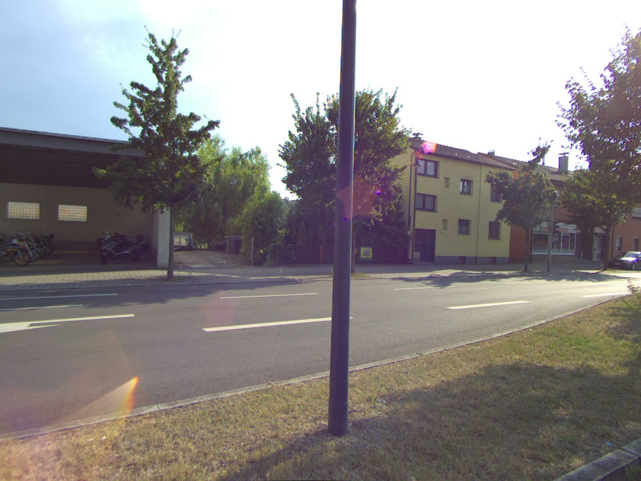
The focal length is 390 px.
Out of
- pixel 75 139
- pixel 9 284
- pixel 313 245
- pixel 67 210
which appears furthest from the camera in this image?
pixel 67 210

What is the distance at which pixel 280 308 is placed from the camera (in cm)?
854

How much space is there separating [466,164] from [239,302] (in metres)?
23.9

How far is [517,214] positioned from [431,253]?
18.7 ft

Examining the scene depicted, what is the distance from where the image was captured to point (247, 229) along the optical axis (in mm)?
23093

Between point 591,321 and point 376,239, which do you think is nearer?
point 591,321

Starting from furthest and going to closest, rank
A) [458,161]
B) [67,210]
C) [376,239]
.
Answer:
[67,210]
[458,161]
[376,239]

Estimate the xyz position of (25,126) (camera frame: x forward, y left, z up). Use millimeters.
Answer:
(14393, 10976, 4064)

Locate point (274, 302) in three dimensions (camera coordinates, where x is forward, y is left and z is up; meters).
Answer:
(9.20, 1.08, -1.40)

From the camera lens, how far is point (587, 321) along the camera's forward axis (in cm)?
733

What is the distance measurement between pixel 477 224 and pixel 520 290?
17.4 m

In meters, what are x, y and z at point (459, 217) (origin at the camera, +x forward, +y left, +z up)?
(28.70, -9.96, 1.58)

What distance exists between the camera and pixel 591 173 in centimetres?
730

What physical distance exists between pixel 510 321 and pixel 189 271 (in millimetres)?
11958

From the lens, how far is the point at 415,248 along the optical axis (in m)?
26.4

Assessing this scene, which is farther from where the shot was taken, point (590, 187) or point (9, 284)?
point (9, 284)

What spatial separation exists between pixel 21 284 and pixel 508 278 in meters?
18.1

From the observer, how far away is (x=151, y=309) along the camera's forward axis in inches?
311

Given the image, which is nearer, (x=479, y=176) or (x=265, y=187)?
(x=265, y=187)

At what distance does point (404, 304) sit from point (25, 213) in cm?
3293

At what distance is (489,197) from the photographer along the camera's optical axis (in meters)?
30.5

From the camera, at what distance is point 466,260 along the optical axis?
93.0 ft

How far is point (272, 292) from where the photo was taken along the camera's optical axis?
11040mm
